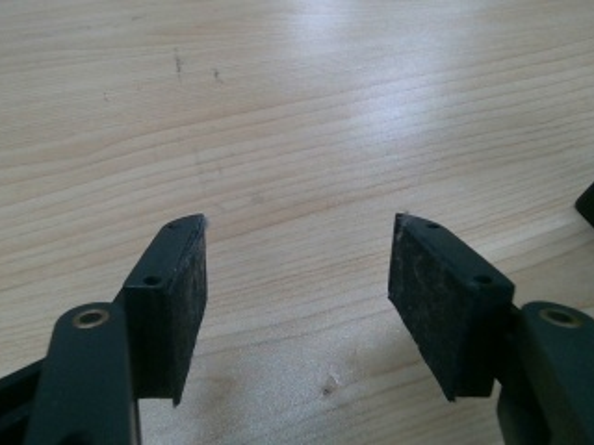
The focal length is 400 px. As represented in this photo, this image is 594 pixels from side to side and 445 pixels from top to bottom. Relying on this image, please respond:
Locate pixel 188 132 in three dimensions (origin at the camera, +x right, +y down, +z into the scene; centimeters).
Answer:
(-5.5, -4.5, 19.8)

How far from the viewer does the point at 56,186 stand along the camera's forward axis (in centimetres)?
17.2

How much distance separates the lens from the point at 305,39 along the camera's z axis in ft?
0.844

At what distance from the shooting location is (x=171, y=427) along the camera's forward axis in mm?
114

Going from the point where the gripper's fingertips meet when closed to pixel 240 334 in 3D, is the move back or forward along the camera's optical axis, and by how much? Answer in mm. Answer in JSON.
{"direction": "forward", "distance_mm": 19}

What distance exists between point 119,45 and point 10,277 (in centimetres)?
17.5

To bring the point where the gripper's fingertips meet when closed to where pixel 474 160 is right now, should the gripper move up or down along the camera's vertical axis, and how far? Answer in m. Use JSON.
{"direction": "up", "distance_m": 0.036}

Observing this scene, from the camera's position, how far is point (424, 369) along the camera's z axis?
128 millimetres

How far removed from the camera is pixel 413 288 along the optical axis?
9.4 cm

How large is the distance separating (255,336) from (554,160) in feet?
0.512

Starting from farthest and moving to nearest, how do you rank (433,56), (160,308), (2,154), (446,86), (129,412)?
(433,56), (446,86), (2,154), (160,308), (129,412)

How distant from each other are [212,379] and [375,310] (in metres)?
0.059

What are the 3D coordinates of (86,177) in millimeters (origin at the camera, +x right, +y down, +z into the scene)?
(-97, -21, 176)

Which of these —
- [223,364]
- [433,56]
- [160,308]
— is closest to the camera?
[160,308]

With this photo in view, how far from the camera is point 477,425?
0.119 metres

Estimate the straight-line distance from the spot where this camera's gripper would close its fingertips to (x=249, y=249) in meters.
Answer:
0.044

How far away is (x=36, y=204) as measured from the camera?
165 millimetres

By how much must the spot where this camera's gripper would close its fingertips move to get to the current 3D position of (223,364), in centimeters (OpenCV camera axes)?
(-2.2, 3.8, 1.2)

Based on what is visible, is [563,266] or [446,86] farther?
[446,86]

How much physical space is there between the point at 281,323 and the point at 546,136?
15.9cm

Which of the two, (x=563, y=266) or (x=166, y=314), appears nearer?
(x=166, y=314)

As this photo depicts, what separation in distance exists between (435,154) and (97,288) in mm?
155

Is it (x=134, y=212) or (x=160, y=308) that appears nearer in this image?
(x=160, y=308)

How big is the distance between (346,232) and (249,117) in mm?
86

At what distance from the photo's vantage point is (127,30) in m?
0.263

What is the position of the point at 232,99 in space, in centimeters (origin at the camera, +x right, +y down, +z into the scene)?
(-3.5, -6.7, 21.6)

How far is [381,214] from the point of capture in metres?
0.168
